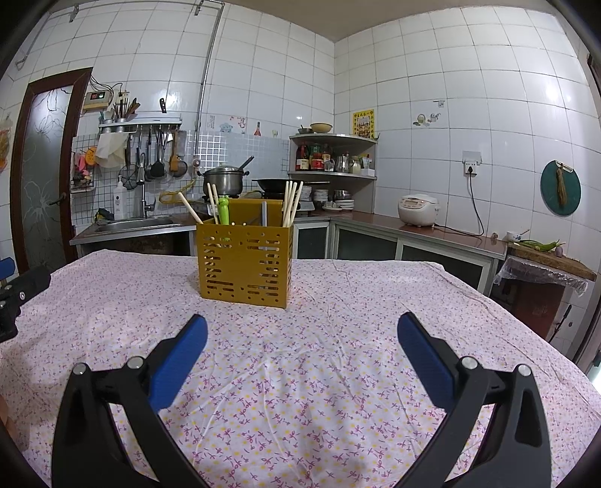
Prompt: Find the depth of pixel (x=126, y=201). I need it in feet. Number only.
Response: 3.8

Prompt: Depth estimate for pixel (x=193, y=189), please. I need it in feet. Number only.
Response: 4.8

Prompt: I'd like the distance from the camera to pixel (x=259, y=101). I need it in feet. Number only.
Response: 5.3

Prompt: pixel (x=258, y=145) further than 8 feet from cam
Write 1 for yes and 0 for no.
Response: 0

